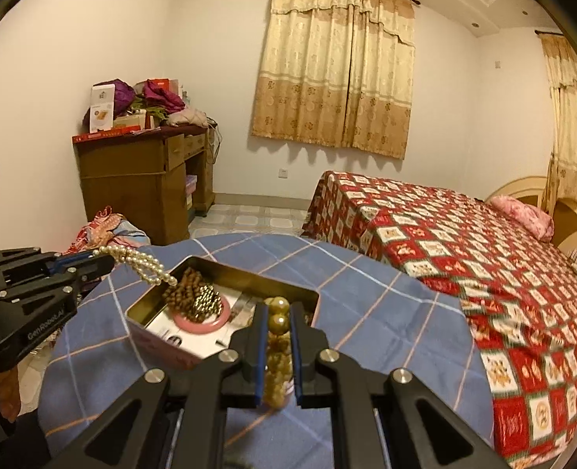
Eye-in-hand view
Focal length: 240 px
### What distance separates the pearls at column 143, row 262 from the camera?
17.7 cm

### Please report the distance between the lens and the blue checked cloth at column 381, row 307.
34.2 cm

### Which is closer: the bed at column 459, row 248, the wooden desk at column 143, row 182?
the bed

